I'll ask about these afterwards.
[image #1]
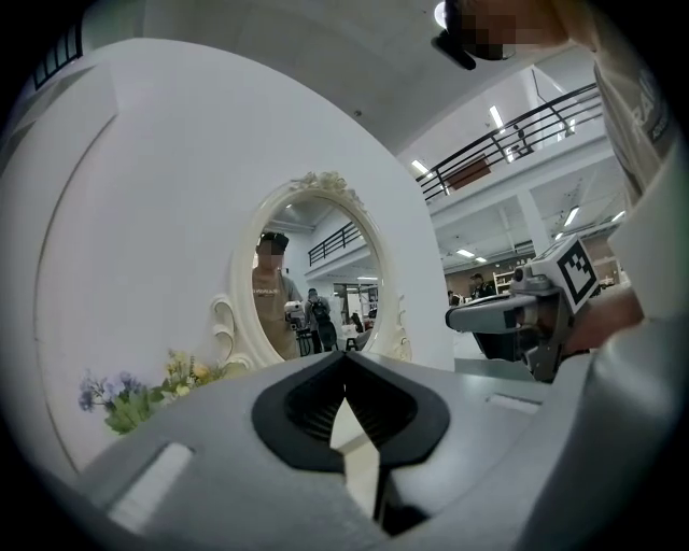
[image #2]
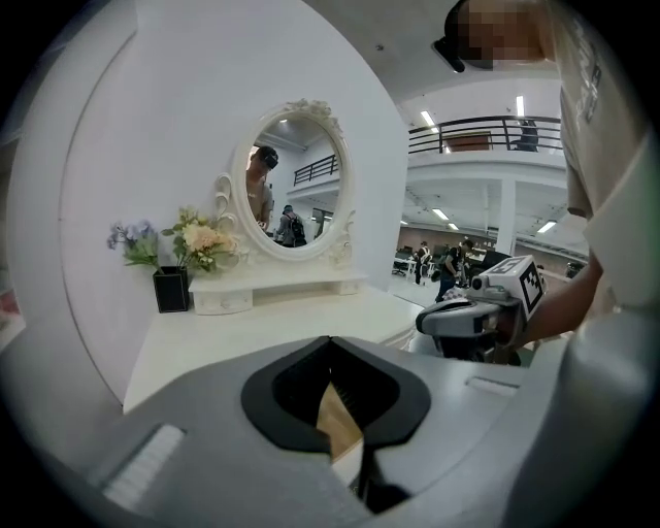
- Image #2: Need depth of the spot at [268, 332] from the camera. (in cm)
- 38.6 centimeters
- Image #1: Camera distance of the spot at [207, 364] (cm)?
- 25.4 centimeters
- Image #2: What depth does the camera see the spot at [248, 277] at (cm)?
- 50.1 centimeters
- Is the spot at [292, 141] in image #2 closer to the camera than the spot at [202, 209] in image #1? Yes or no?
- No
